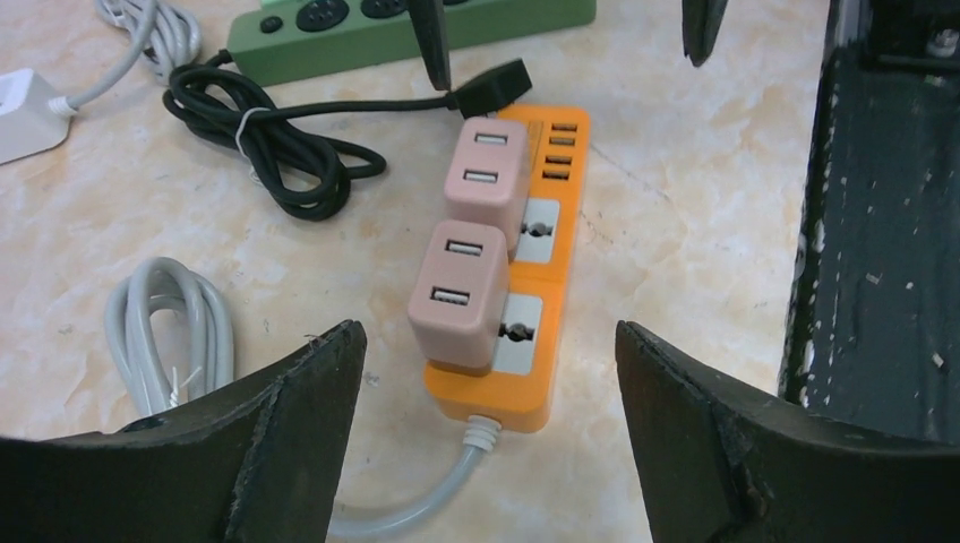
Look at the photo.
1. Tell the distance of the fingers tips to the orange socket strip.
4.2 centimetres
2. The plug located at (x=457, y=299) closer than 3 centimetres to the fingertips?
yes
